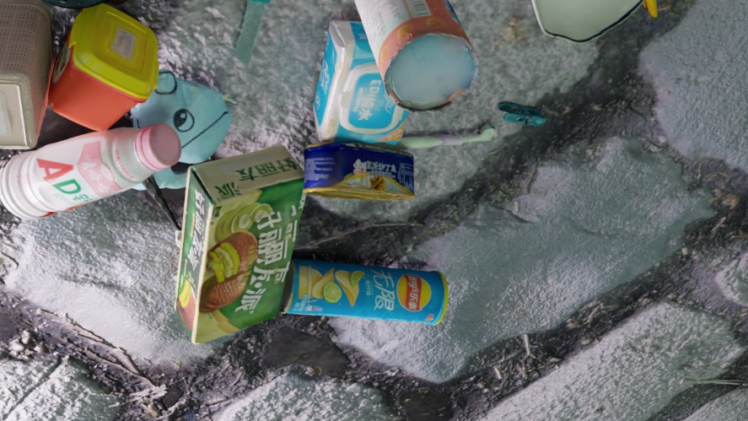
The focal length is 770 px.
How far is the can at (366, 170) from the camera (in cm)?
81.5
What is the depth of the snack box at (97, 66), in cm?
68.2
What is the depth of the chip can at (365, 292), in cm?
98.3
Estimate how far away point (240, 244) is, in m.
0.834
